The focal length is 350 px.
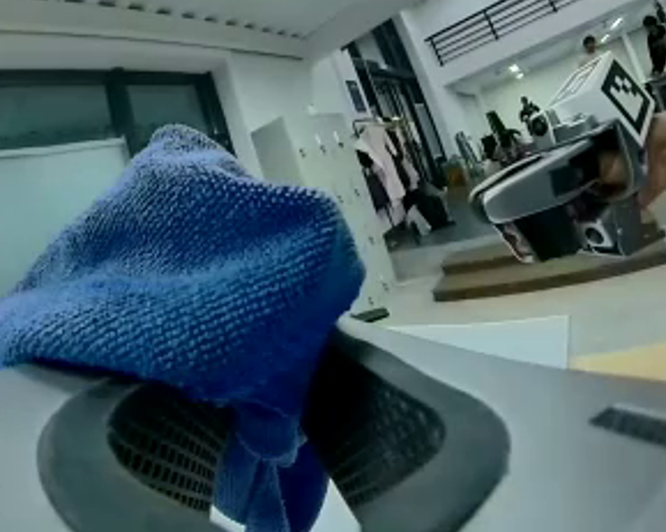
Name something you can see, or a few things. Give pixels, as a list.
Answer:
- cloth (197,300)

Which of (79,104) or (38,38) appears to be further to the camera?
(79,104)

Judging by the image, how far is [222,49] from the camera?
2596mm

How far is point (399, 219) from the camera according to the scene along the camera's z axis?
172.37 inches

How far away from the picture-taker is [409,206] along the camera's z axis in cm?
450.9

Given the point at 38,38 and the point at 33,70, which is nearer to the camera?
the point at 38,38

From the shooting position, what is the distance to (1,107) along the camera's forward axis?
154.9cm

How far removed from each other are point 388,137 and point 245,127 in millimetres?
1969

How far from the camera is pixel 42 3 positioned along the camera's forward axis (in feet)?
4.248

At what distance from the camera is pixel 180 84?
2727 millimetres

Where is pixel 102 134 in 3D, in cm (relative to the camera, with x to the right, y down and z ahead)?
(-178.4, -93.1, 219.0)

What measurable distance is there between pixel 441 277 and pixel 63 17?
3.893m

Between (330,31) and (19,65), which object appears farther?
(330,31)

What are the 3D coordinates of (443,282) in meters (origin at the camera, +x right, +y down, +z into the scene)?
(1.009, 0.170, 3.316)

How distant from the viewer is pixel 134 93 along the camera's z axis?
2.367 meters

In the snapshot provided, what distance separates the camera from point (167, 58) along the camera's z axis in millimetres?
2283

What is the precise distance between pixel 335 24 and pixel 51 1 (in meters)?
2.868

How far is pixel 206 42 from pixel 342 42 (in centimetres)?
161.5
